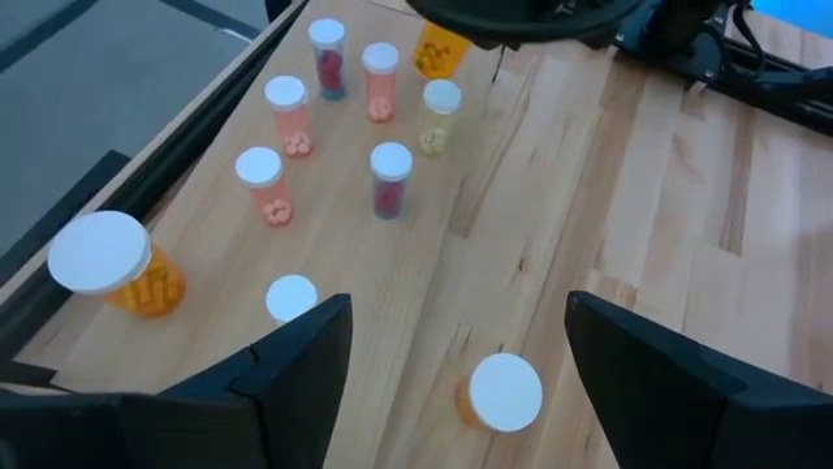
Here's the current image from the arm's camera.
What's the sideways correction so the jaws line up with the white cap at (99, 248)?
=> 17.8 cm to the left
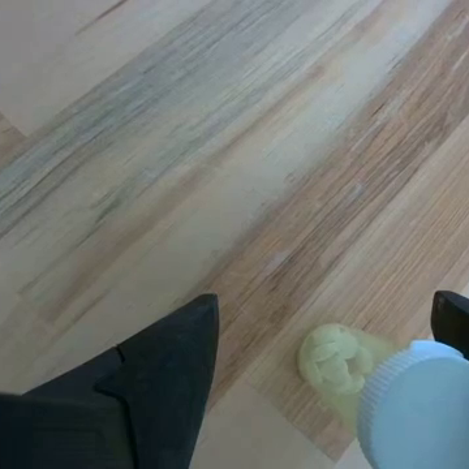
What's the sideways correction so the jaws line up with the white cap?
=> 1.4 cm to the right
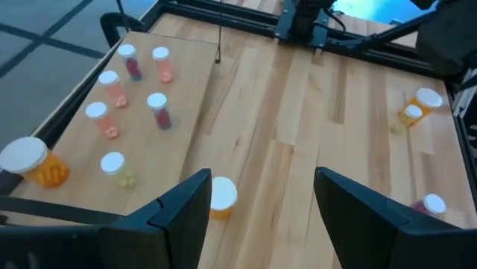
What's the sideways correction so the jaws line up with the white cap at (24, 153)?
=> 26.6 cm to the left
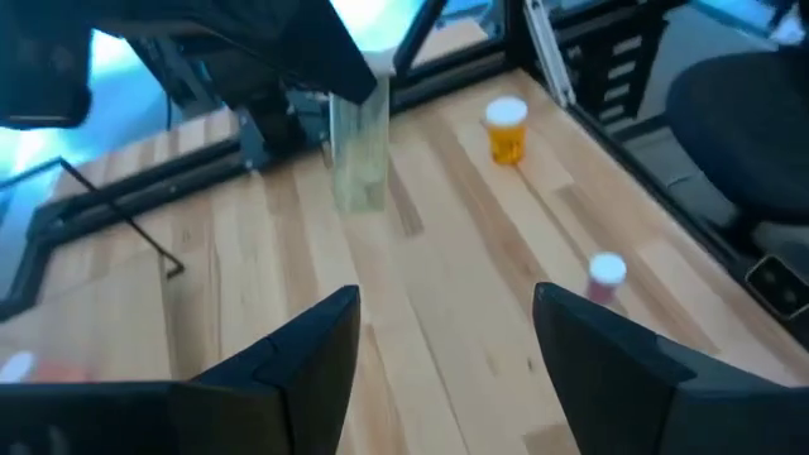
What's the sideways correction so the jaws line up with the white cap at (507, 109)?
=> 9.9 cm to the right
